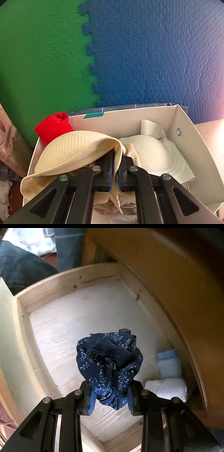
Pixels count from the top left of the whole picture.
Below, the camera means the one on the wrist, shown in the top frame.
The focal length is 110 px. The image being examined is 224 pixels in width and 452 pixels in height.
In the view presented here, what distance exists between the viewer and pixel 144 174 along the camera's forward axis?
0.215 ft

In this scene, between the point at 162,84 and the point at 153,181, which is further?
the point at 162,84

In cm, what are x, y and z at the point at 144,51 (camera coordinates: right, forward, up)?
(10.6, 29.9, 20.3)

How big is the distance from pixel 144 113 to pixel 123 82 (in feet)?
0.653

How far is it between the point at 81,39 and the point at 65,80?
16.0 centimetres

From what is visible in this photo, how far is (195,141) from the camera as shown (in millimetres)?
144

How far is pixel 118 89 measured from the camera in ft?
1.277

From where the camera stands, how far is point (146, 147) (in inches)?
6.78

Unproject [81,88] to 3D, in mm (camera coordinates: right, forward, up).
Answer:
(-115, 382, 90)

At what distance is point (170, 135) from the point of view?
0.770 ft

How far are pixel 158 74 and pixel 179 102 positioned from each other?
0.605ft

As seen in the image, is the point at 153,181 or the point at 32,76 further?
the point at 32,76

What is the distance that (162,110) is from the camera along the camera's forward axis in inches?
8.18

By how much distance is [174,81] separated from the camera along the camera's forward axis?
1.183 feet

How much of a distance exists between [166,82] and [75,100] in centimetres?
37.0

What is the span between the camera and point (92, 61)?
321mm
